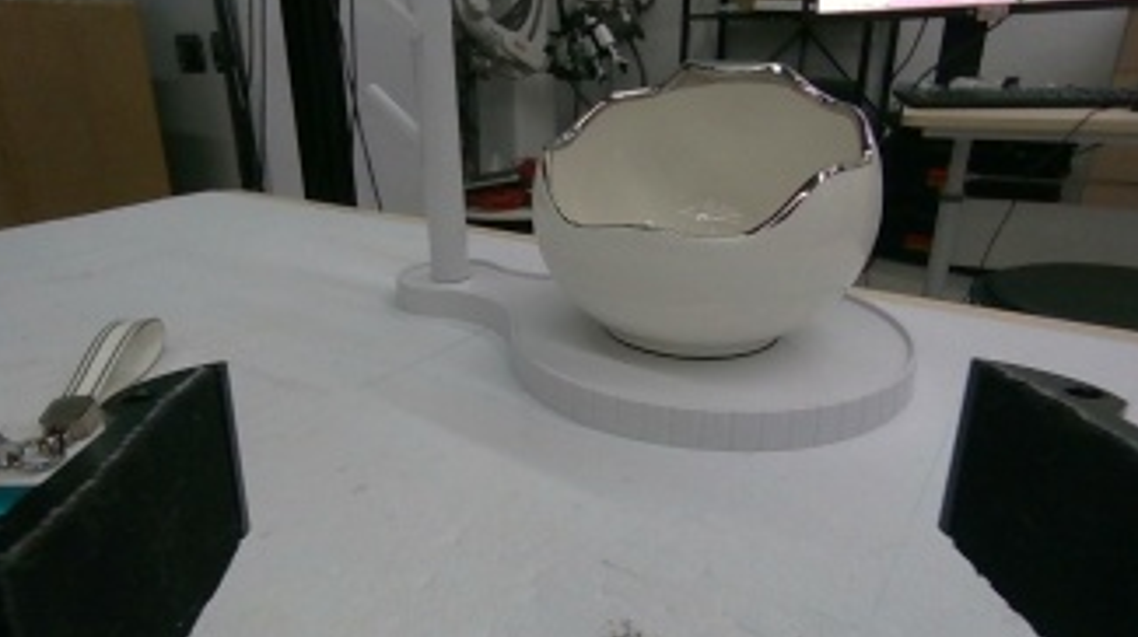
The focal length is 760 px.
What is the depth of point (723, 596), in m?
0.193
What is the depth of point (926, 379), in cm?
30.7
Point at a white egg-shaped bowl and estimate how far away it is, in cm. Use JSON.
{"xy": [709, 183], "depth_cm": 34.8}
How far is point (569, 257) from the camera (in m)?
0.286
